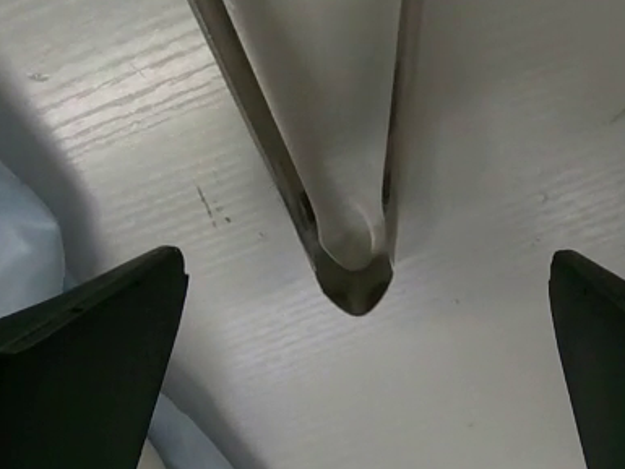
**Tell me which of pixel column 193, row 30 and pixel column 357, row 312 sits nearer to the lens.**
Pixel column 193, row 30

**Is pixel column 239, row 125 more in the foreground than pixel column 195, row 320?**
Yes

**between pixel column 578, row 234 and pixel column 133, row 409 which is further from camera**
Pixel column 578, row 234

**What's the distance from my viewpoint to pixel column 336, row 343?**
About 203 mm

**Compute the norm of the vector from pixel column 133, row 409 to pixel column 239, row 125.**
About 80 mm

